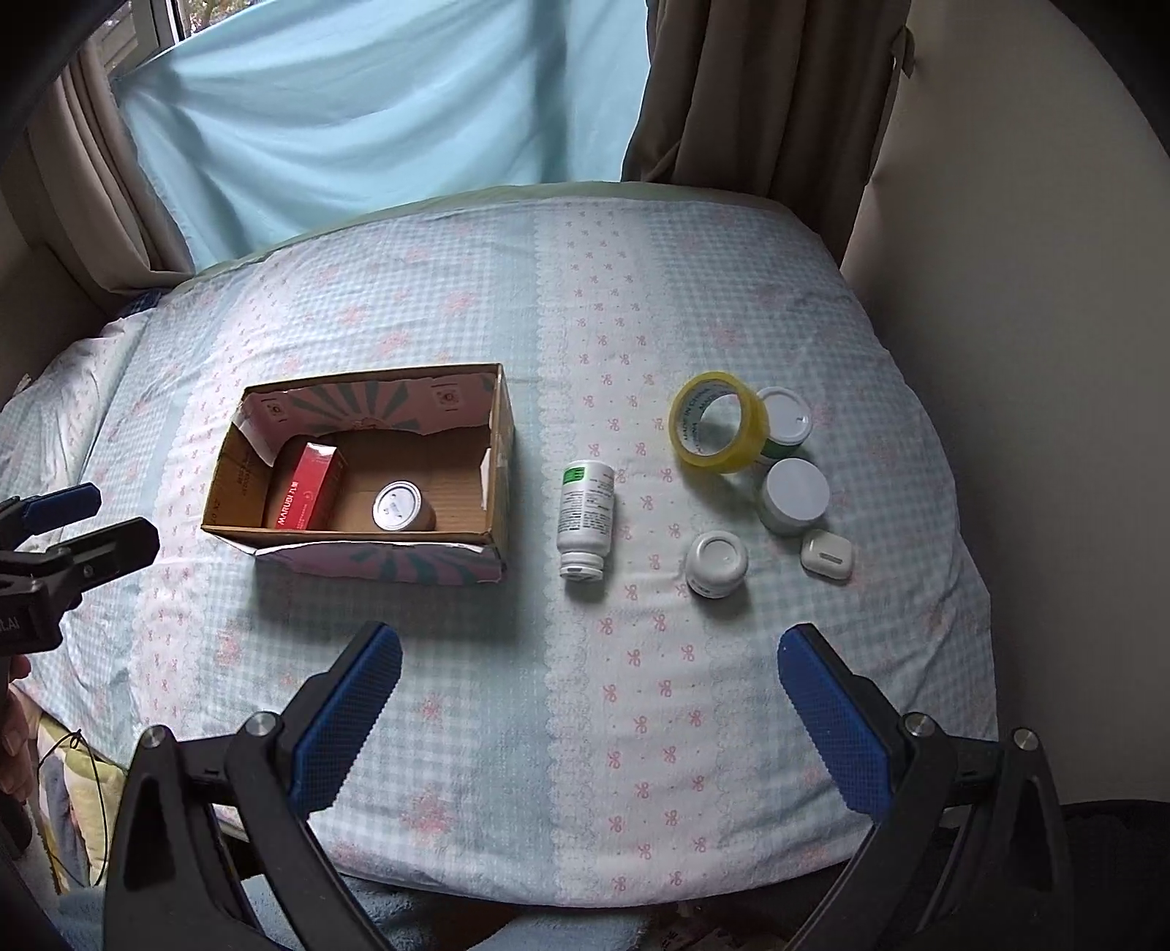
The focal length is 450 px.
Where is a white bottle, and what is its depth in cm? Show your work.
Pixel: (586, 483)
Endpoints: (580, 580), (591, 460)
Span in pixels = sqrt((591 - 580)^2 + (580 - 460)^2) = 121 px
Actual span ≈ 10.9 cm
Depth = focal length * actual span / span in pixels = 450 * 10.9 / 121 = 40.5 cm
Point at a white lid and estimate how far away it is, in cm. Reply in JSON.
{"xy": [794, 490], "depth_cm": 40.3}
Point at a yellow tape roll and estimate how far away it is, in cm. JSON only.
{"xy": [692, 401], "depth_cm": 45.0}
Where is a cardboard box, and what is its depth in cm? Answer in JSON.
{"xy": [432, 427], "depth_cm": 45.9}
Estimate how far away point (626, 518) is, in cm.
44.0
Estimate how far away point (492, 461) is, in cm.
35.5
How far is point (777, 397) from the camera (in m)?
0.432
